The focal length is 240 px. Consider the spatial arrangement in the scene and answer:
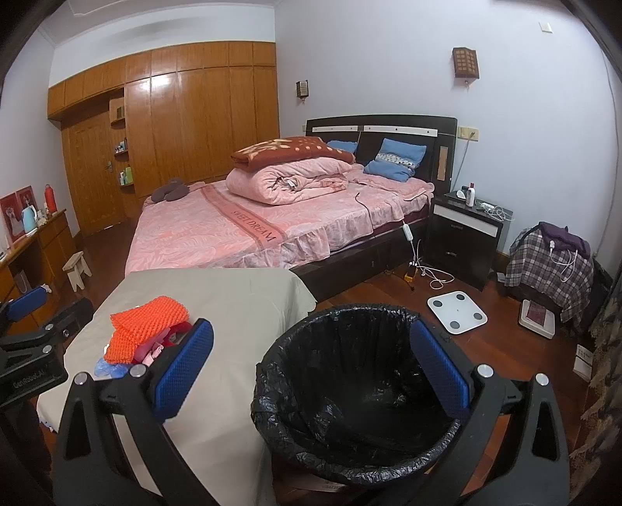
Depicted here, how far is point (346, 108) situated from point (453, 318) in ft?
7.11

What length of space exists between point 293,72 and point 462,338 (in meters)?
3.49

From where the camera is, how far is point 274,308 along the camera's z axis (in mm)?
506

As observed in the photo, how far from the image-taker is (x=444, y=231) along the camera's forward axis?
1331 mm

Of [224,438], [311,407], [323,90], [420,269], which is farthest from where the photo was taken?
[323,90]

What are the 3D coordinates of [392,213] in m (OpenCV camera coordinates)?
(0.476, -0.246, 1.343)

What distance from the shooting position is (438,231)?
1374mm

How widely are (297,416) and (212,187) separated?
2.06 metres

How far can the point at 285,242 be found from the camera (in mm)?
1019

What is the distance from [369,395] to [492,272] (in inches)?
59.86

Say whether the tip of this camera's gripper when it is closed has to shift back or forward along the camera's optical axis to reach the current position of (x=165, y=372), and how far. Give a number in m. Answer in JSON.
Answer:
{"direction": "back", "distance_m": 0.060}

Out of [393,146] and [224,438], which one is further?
[393,146]

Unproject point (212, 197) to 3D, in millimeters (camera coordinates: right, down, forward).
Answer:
(-735, -419, 1610)

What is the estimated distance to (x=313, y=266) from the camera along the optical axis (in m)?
1.14

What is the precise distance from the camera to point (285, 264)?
41.70 inches

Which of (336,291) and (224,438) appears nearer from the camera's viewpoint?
(224,438)

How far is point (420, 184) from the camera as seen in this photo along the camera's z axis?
60.39 inches

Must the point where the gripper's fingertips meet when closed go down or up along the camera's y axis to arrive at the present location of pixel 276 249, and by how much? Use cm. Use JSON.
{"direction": "up", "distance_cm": 6.1}

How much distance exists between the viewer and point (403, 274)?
1434mm

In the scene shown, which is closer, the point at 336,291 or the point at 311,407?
the point at 311,407

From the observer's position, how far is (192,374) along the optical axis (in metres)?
0.09

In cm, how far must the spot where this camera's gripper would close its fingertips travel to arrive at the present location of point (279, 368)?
25.8

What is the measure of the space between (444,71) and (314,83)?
1.68 m

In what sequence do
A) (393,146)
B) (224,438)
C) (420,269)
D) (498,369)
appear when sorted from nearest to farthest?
(224,438) < (498,369) < (420,269) < (393,146)

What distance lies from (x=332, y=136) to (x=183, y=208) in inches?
68.31

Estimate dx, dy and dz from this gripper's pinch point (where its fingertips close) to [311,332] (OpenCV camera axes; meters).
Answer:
(-0.002, 0.105, 0.292)

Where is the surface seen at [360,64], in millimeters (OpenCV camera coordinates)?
(469, -1850, 1738)
